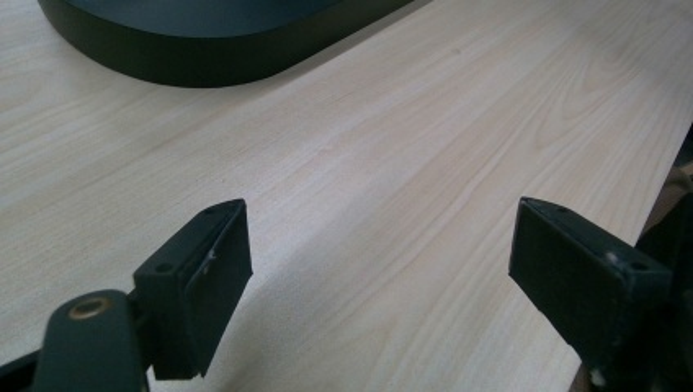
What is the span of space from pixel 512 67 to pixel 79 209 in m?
0.255

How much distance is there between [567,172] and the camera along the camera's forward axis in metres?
0.201

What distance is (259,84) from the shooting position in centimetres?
18.1

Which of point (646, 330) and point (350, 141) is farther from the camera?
point (350, 141)

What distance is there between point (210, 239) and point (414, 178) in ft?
0.384

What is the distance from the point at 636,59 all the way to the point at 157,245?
362mm

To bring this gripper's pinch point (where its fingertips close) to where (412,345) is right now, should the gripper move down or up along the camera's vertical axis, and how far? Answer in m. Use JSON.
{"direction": "down", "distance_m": 0.049}

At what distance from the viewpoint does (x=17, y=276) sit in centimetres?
11.7

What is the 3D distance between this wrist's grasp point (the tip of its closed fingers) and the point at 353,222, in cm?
4.1

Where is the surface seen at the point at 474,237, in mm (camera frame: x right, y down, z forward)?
(59, 19, 164)

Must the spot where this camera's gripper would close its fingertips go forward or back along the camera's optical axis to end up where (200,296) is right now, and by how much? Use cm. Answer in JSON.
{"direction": "back", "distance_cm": 4.4}

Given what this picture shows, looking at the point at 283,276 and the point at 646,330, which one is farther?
the point at 283,276

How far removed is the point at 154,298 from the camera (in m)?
0.064

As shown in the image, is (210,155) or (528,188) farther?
(528,188)

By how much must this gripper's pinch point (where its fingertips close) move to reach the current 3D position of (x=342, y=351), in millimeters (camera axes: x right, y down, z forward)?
(-11, 49, 14)

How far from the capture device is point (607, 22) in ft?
0.990

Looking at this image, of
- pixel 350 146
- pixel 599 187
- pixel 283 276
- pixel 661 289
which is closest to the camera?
pixel 661 289

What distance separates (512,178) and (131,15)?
0.636 ft

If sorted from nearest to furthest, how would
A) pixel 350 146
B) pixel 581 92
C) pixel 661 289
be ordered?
pixel 661 289, pixel 350 146, pixel 581 92

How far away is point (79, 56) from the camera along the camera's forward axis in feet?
0.530

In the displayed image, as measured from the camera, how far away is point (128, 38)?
0.475 feet

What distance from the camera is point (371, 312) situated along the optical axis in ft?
0.450

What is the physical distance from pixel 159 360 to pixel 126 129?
119 millimetres

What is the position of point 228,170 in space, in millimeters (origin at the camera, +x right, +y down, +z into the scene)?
(-51, -11, 153)

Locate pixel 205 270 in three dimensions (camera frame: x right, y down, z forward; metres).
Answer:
(-0.028, 0.015, 0.071)

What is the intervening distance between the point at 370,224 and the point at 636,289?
0.335ft

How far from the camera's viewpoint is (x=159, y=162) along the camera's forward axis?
0.147 m
